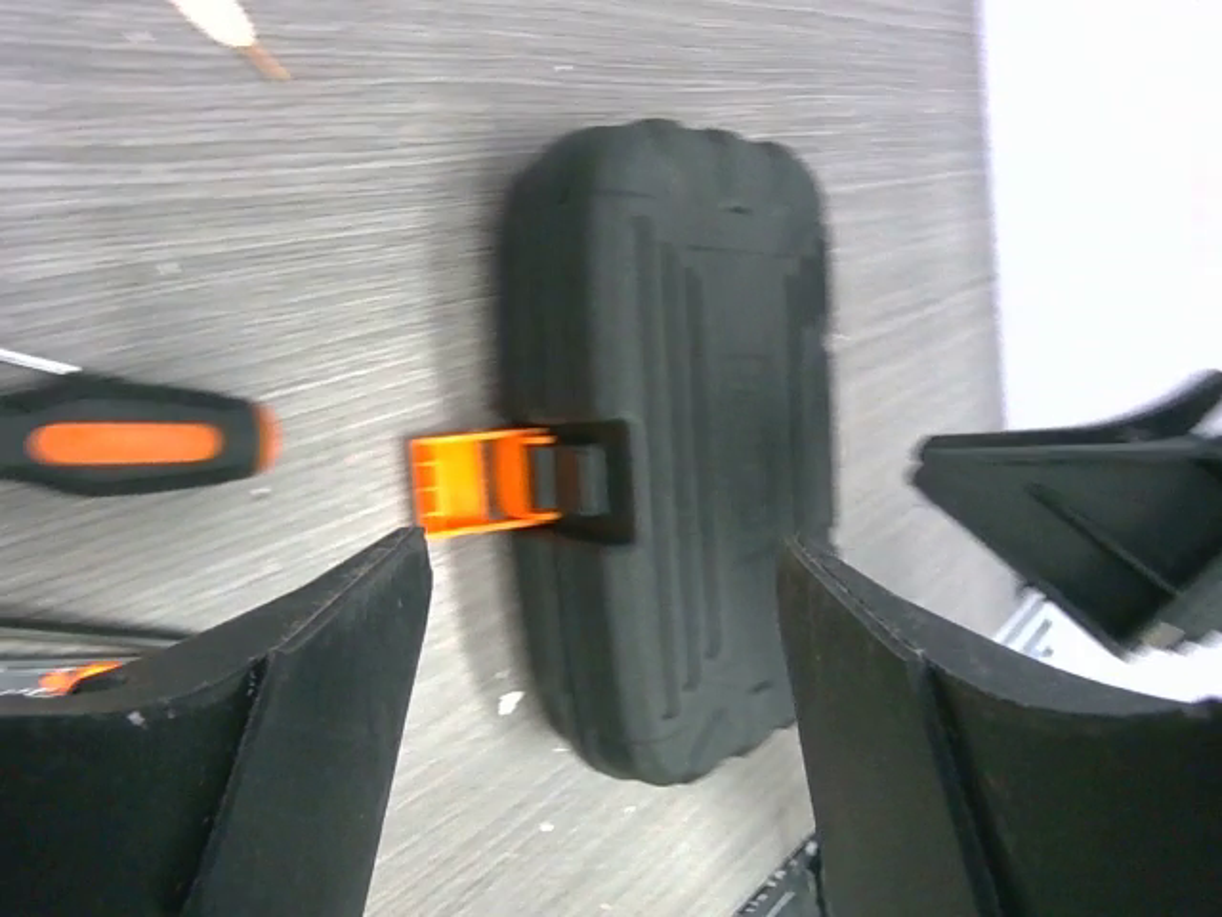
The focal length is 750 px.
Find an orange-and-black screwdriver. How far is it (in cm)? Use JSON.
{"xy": [86, 434], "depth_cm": 18.0}
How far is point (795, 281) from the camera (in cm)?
30.6
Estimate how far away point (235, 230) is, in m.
0.23
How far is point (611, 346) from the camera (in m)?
0.24
